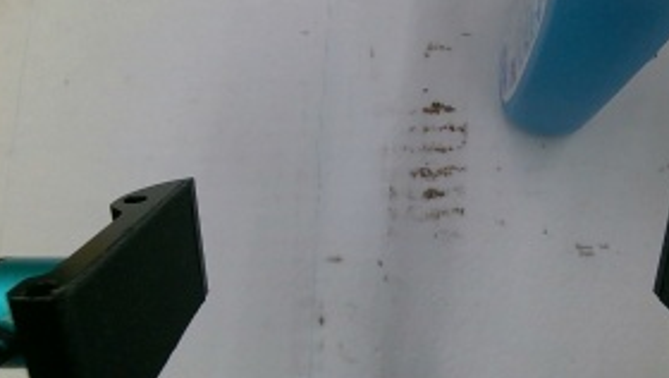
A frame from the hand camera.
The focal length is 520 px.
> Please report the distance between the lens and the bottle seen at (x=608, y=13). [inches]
The camera is 5.4 inches from the bottle seen at (x=608, y=13).
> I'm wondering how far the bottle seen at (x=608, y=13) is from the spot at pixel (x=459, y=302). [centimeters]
Just about 15.9 centimeters.
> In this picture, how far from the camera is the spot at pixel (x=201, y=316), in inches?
Somewhere near 11.0 inches.
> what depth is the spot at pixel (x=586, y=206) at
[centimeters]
About 25.0 centimeters from the camera.
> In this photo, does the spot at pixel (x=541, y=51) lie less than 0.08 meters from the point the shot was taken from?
no
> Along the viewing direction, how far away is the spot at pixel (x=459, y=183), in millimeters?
263 millimeters, roughly.
